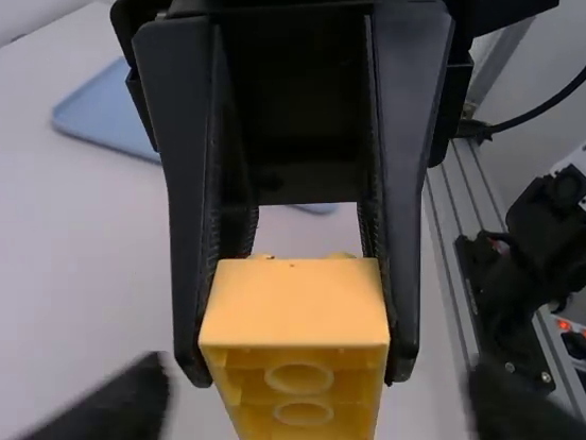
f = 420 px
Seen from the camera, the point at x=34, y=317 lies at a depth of 14 inches.
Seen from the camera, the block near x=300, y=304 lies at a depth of 3 inches.
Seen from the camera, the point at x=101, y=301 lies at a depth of 15 inches.
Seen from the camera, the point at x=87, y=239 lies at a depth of 16 inches.
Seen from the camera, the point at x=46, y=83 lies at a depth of 23 inches.
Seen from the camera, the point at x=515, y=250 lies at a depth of 16 inches.
